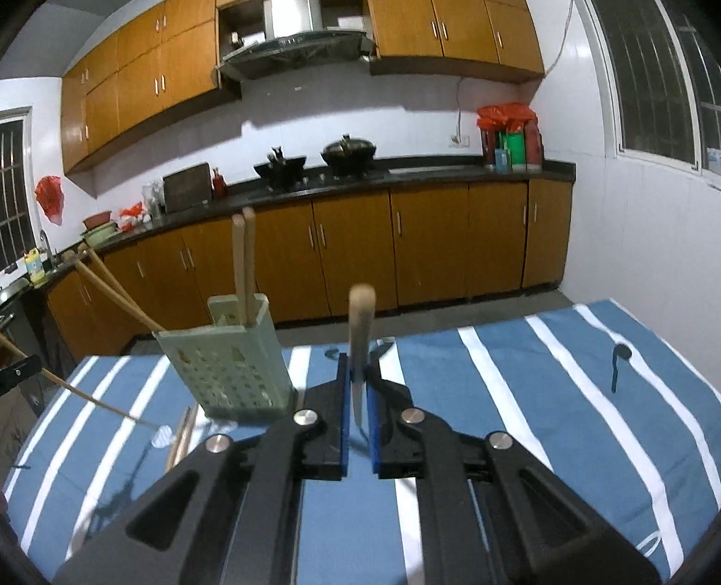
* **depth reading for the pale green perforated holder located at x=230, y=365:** 0.27 metres
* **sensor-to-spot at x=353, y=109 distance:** 1.59 metres
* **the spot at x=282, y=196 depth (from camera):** 1.29 metres
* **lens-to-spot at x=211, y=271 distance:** 1.43 metres
